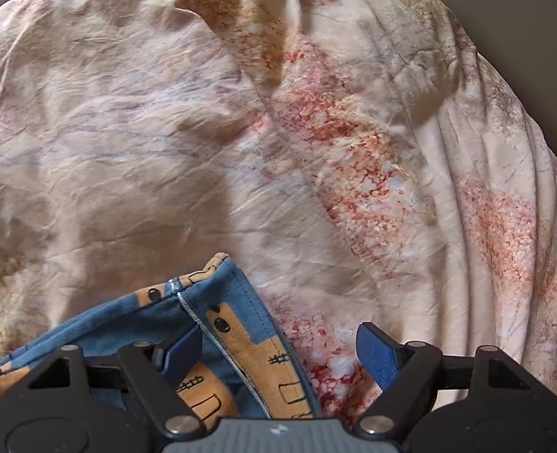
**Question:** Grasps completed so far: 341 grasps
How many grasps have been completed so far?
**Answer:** So far, 341 grasps have been completed.

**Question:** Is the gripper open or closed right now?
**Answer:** It's open.

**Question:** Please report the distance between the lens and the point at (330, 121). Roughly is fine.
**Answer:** 25 cm

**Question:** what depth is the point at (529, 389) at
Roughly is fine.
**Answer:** 6 cm

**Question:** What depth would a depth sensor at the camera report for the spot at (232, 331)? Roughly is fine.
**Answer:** 16 cm

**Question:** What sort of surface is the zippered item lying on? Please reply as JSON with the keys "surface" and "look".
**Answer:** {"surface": "rumpled fabric", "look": "pale with reddish and brownish mottled patches"}

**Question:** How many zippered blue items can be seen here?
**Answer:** There is one zippered blue item.

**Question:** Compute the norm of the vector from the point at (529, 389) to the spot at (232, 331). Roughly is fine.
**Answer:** 14 cm

